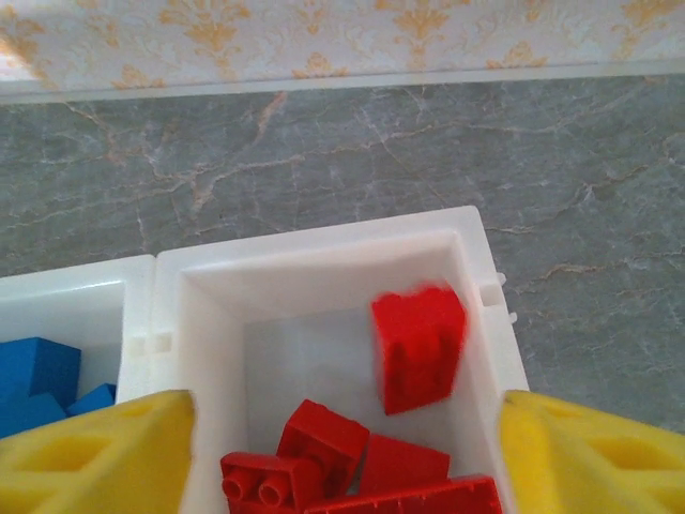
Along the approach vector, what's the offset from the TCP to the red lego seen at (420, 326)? 5.3 cm
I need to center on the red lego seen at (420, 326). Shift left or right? right
